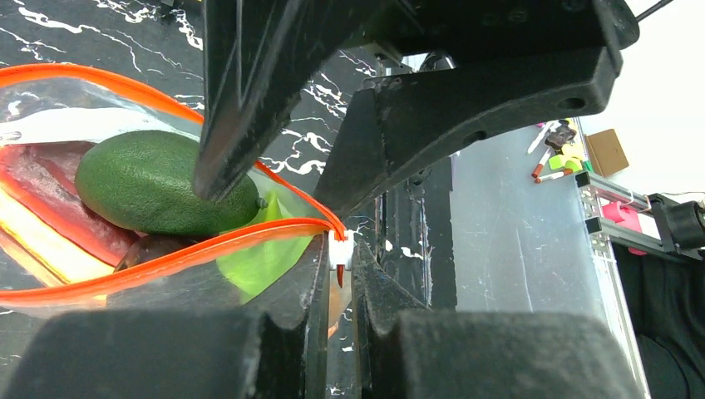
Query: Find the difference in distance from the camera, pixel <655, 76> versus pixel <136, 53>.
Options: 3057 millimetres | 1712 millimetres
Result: 1712 millimetres
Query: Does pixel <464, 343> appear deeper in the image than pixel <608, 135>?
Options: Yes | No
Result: No
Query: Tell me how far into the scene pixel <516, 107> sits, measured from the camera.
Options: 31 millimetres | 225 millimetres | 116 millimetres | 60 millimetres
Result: 116 millimetres
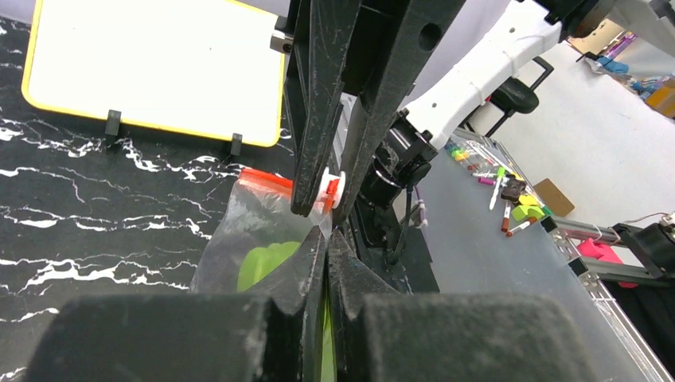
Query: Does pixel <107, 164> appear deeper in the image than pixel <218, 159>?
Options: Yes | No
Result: No
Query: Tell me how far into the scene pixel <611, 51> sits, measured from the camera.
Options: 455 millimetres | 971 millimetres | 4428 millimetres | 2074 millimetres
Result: 2074 millimetres
